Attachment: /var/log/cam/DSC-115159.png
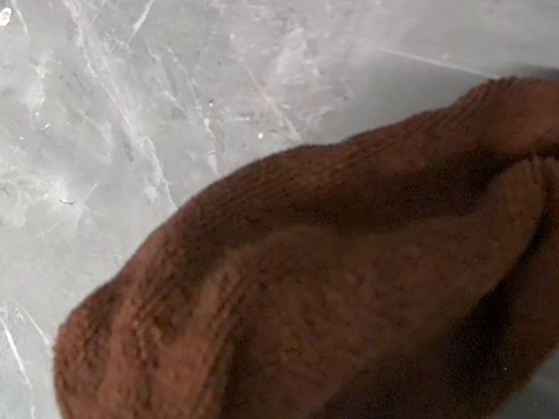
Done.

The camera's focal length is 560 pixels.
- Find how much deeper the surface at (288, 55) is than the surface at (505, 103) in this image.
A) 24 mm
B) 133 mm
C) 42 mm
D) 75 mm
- C) 42 mm
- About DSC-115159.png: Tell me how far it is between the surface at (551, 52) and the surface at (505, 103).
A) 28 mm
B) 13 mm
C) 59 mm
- A) 28 mm
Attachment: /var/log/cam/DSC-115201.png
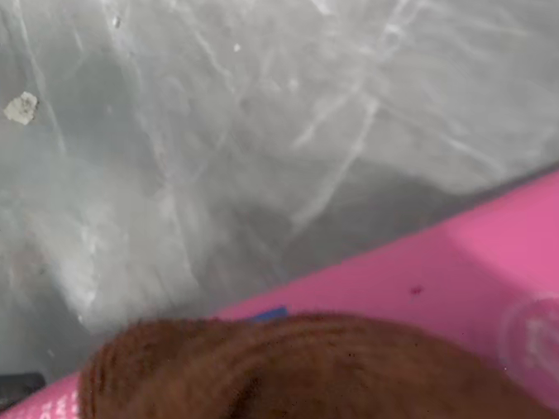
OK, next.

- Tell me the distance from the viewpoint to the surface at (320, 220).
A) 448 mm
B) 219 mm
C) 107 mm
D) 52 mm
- C) 107 mm
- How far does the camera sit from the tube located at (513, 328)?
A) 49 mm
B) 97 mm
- B) 97 mm
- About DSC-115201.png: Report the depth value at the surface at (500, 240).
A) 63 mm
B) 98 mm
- B) 98 mm
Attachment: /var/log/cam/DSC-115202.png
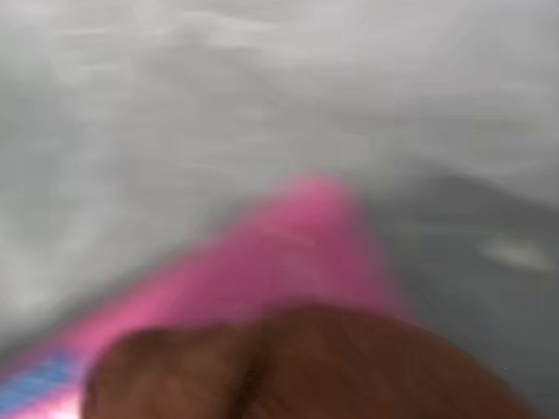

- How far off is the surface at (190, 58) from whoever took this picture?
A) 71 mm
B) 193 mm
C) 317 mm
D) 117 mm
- D) 117 mm
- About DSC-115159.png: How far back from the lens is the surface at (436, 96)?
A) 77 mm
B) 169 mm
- B) 169 mm
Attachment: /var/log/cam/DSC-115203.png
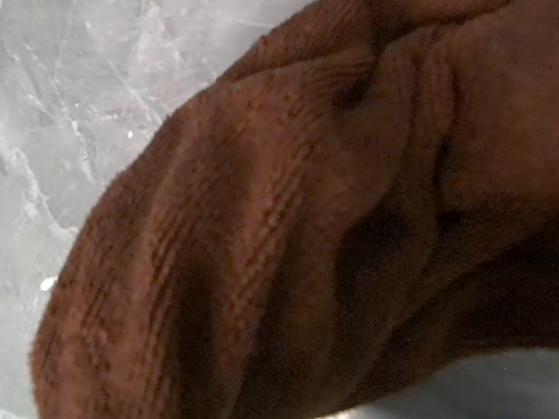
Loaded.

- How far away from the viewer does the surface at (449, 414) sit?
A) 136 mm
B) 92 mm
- A) 136 mm
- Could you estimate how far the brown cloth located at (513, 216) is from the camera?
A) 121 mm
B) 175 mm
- A) 121 mm
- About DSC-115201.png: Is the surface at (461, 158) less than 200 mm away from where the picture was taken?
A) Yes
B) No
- A) Yes
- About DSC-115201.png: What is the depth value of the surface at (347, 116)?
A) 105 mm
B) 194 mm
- A) 105 mm
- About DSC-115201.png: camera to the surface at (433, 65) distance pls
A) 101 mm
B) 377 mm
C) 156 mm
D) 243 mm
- A) 101 mm
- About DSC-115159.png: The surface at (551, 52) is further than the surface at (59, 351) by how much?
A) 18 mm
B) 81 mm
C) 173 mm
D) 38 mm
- B) 81 mm
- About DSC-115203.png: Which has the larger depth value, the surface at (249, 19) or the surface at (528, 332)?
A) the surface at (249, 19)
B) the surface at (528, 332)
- A) the surface at (249, 19)
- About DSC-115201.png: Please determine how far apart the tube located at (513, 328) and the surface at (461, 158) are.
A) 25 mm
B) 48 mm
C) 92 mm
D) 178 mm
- A) 25 mm
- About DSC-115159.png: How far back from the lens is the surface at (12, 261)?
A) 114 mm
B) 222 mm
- B) 222 mm
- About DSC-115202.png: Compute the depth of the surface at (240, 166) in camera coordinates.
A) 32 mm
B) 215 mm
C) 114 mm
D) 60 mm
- C) 114 mm
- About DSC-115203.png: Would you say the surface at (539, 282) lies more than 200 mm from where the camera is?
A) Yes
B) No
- B) No
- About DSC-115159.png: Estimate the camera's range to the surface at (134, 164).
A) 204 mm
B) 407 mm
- A) 204 mm
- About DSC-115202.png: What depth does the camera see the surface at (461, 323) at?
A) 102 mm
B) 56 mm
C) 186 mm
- A) 102 mm
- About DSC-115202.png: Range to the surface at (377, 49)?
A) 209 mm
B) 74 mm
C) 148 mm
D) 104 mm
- D) 104 mm
